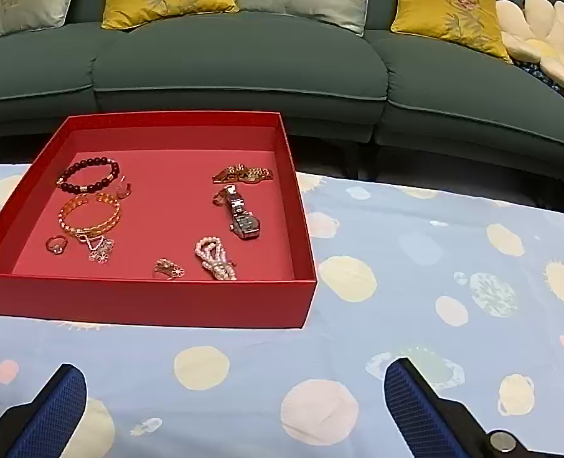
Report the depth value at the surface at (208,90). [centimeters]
80.6 centimeters.
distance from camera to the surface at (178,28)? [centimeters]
90.2 centimeters.
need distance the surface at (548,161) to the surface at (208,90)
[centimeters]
96.4 centimeters.
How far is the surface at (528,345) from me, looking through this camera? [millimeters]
259 millimeters.
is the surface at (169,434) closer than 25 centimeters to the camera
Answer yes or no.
Yes.
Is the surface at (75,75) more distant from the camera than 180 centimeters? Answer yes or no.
No.
